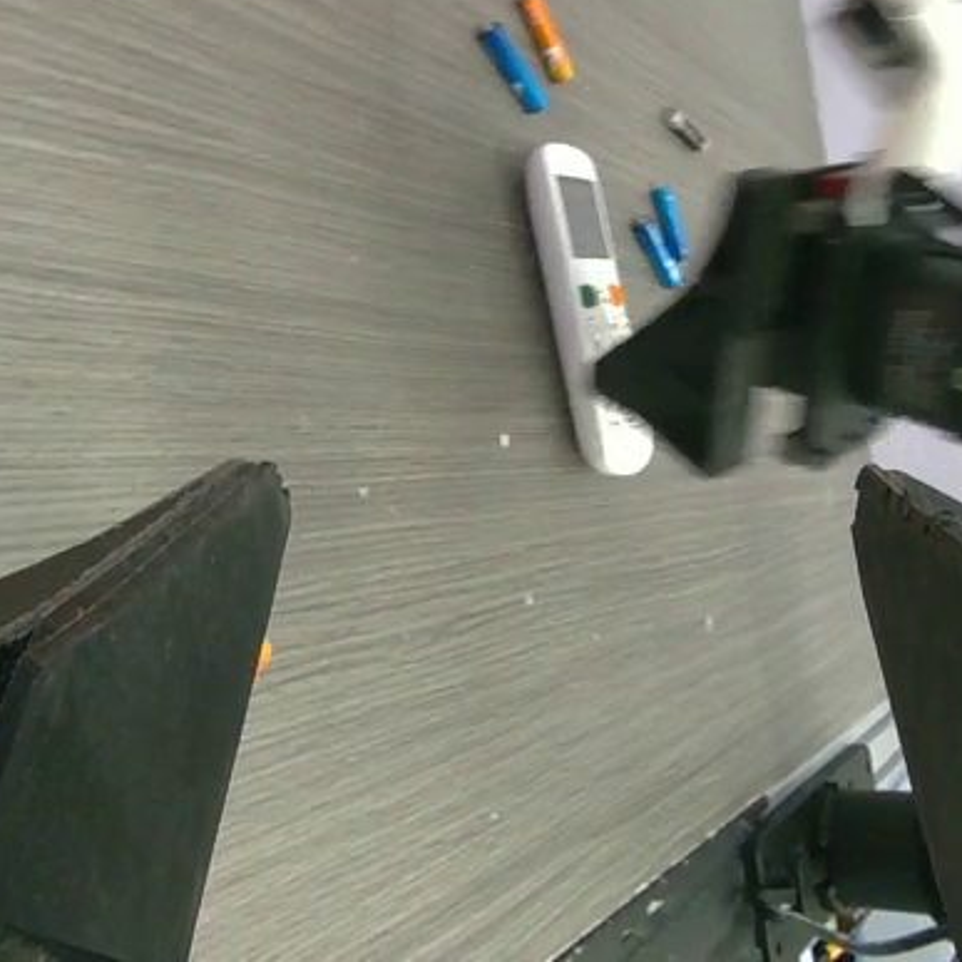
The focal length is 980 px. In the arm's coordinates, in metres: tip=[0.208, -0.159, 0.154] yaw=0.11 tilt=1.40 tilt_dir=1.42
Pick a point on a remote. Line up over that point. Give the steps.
Remote: pixel (570, 222)
Going straight down, the gripper lands at: (43, 577)
Gap right in the picture ≈ 0.179 m
Gap up in the picture ≈ 0.173 m
Picture right, in the arm's axes = (cos(yaw), sin(yaw)) = (cos(0.11), sin(0.11)) = (0.994, 0.110)
Picture up, in the arm's axes = (-sin(yaw), cos(yaw)) = (-0.110, 0.994)
Move = gap right × picture right + gap up × picture up = 0.179 × (0.994, 0.110) + 0.173 × (-0.110, 0.994) = (0.159, 0.192) m
New position = tip + move = (0.208, -0.159) + (0.159, 0.192) = (0.367, 0.033) m
Length of the move = √(0.159² + 0.192²) = 0.249 m
Lined up before moving (within 0.02 m)? 0.249 ≥ 0.02, so no
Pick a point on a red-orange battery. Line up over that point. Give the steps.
Red-orange battery: pixel (535, 16)
Going straight down, the gripper lands at: (43, 577)
Gap right in the picture ≈ 0.165 m
Gap up in the picture ≈ 0.279 m
Picture right, in the arm's axes = (cos(yaw), sin(yaw)) = (cos(0.11), sin(0.11)) = (0.994, 0.110)
Picture up, in the arm's axes = (-sin(yaw), cos(yaw)) = (-0.110, 0.994)
Move = gap right × picture right + gap up × picture up = 0.165 × (0.994, 0.110) + 0.279 × (-0.110, 0.994) = (0.133, 0.295) m
New position = tip + move = (0.208, -0.159) + (0.133, 0.295) = (0.341, 0.136) m
Length of the move = √(0.133² + 0.295²) = 0.324 m
Lined up before moving (within 0.02 m)? 0.324 ≥ 0.02, so no
